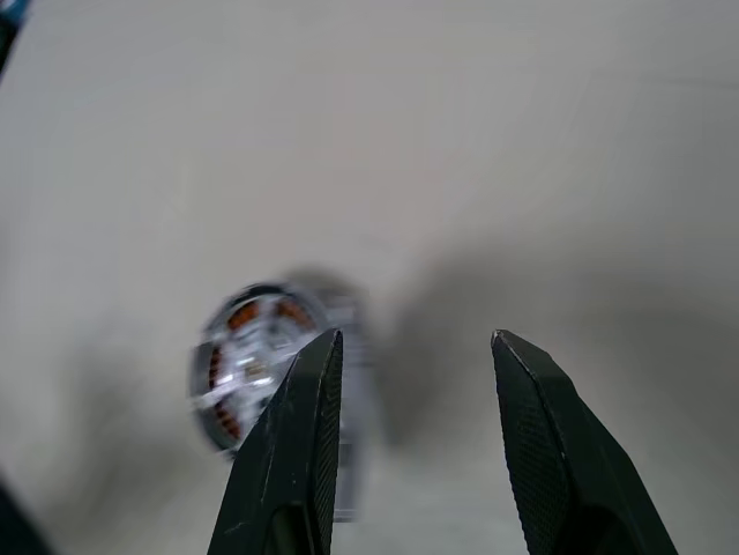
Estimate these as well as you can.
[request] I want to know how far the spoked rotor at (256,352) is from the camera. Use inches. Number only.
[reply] 7.6
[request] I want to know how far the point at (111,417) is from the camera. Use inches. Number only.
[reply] 10.5
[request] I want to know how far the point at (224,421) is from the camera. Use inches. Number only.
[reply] 7.7
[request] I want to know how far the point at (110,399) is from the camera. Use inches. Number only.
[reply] 10.7
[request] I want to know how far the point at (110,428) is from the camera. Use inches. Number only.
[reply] 10.4
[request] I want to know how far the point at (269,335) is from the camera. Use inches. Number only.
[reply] 7.6
